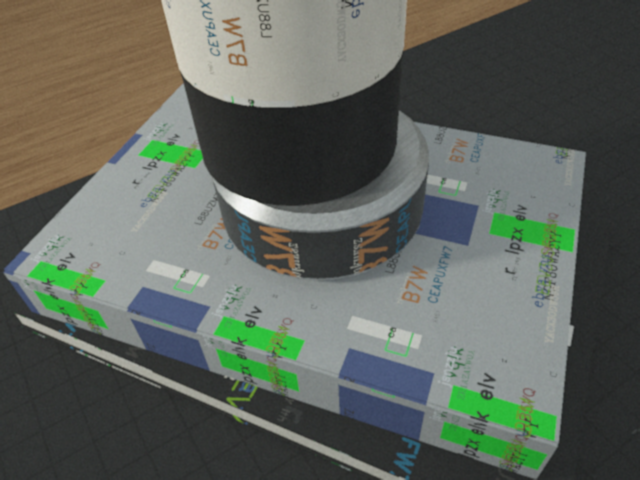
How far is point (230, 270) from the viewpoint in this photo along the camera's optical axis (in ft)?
0.721

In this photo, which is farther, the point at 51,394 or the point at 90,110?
the point at 90,110

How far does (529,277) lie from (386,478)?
9.1 centimetres

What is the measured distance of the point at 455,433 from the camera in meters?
0.185

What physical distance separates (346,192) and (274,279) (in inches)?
1.85

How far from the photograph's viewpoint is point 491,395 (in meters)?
0.179

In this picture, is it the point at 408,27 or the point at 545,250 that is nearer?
the point at 545,250

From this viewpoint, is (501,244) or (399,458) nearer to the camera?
(399,458)

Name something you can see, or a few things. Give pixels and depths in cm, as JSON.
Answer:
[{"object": "book", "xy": [354, 341], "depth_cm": 19.5}]

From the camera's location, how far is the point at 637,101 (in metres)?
0.354

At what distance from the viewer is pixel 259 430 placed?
21.8cm

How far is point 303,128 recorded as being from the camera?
0.169 meters

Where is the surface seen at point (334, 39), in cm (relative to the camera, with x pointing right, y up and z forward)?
(0.4, 5.4, 15.1)

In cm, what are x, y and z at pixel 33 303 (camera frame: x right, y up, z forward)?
(-12.2, -2.7, 23.8)

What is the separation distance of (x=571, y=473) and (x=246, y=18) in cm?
17.7

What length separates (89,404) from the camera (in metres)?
0.229

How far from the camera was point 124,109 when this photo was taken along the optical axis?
1.628 metres
